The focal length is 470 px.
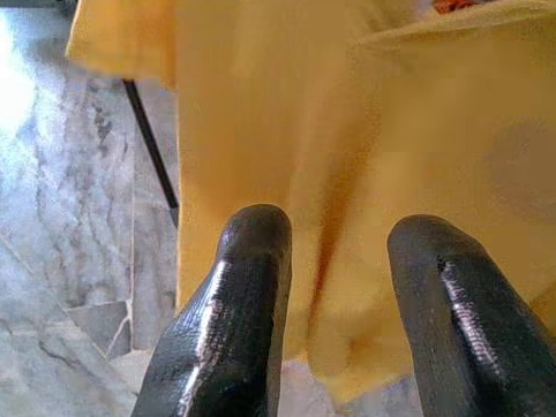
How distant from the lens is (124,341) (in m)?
0.81

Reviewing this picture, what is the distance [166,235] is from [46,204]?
0.25 metres

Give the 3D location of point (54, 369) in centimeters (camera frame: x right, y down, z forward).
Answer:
(-35.8, 25.9, 78.4)

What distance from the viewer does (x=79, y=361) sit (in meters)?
0.79

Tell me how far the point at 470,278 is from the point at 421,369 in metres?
0.02

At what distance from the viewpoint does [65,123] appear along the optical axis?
3.594 ft

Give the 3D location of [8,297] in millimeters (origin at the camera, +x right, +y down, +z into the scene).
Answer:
(-468, 156, 854)

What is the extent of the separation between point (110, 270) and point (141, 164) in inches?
10.07

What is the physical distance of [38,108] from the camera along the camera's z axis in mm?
1119

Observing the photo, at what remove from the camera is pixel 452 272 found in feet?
0.23

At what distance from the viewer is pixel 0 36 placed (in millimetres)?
1264

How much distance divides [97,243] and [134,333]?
202 millimetres

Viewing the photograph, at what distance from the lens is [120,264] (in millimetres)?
896

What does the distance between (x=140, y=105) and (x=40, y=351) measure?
0.44 meters

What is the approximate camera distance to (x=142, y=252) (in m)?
0.91

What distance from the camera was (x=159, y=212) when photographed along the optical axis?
96.5 centimetres

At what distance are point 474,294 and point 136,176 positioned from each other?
1.01m

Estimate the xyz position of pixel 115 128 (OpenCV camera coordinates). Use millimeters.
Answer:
(-366, -182, 1095)
